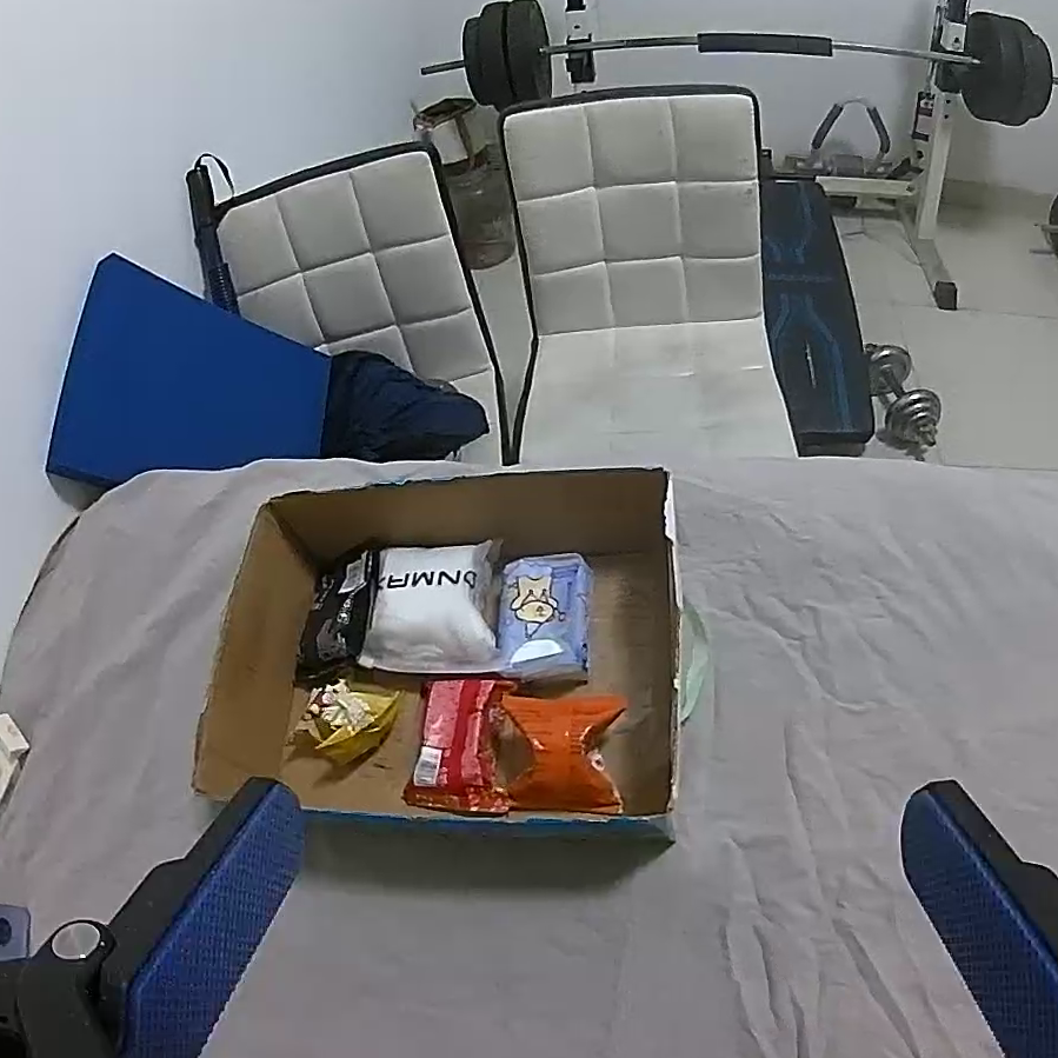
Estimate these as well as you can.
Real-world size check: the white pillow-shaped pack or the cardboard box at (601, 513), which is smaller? the white pillow-shaped pack
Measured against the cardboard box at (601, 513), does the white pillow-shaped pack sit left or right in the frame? left
